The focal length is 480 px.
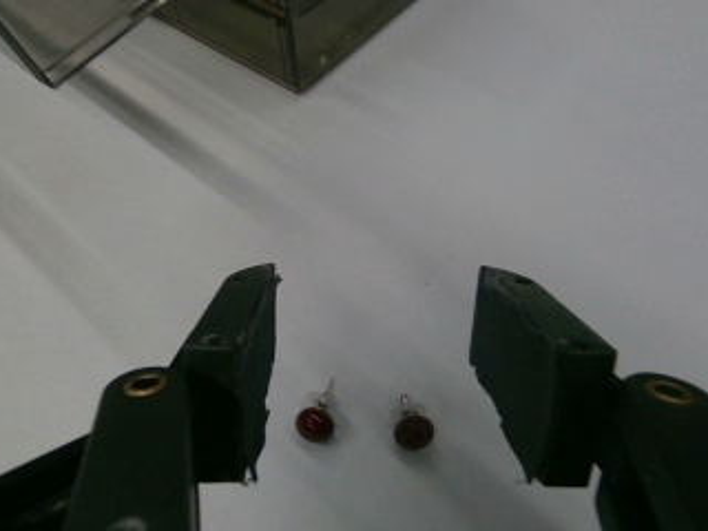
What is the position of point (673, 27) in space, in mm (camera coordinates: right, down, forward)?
(144, -108, 225)

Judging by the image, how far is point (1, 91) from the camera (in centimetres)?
21.8

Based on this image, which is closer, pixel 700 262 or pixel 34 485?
pixel 34 485

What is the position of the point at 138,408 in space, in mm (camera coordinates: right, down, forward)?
(-28, 18, 60)

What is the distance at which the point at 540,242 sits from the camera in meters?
0.169

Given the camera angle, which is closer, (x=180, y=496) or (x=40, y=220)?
(x=180, y=496)

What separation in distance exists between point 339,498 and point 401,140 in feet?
0.436

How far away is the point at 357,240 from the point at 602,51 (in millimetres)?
146

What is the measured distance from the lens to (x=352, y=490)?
0.131 meters

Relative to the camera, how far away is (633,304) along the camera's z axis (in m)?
0.156

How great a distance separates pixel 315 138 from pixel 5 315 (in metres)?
0.132

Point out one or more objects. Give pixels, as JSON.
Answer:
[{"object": "clear box", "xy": [224, 29]}]

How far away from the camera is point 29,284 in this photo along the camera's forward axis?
0.545 ft

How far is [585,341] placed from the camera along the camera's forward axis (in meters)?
0.072

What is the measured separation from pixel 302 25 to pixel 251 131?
4.6 cm

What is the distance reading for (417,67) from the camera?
21.6cm

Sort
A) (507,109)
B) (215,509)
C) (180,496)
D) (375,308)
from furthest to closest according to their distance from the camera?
(507,109) → (375,308) → (215,509) → (180,496)

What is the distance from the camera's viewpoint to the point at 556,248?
16.7cm
